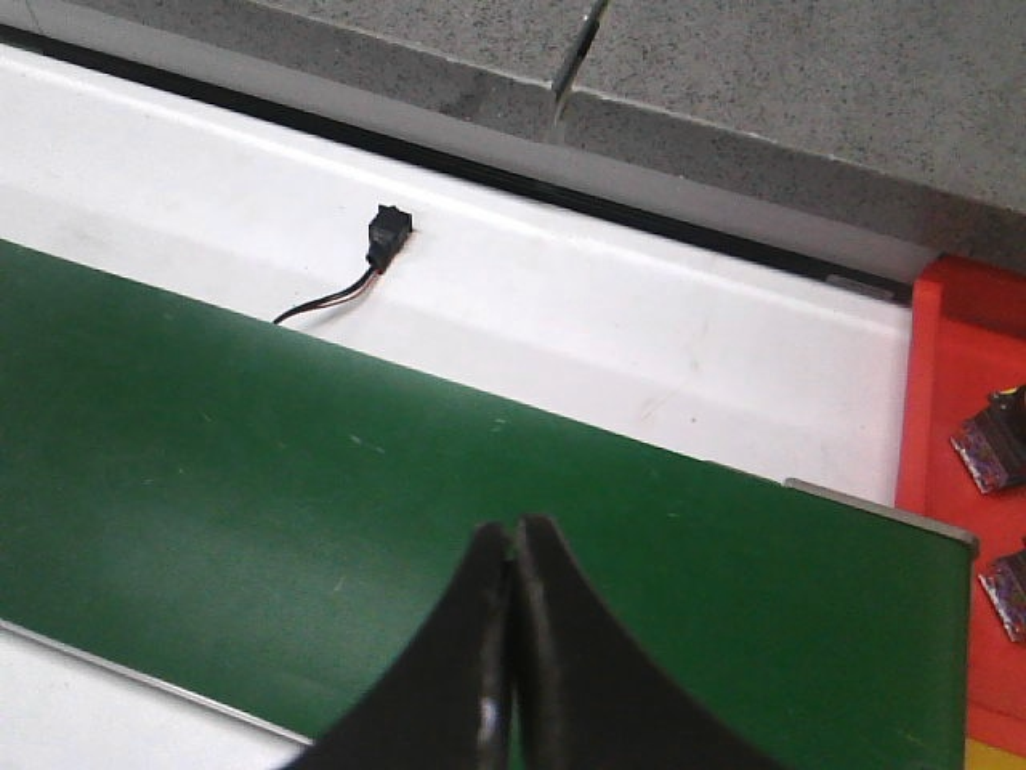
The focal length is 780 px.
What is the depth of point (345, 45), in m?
0.426
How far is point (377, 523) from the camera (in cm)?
30.5
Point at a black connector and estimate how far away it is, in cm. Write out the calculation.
Position in the image: (390, 228)
Edge pixels: (371, 266), (399, 210)
Size in the image = sqrt((399 - 371)^2 + (266 - 210)^2) = 63 px
Real size ≈ 3.8 cm
Distance = focal length * real size / size in the image = 780 * 3.8 / 63 = 47.0 cm
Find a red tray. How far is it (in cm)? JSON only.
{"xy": [967, 353], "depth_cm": 43.5}
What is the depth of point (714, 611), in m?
0.293
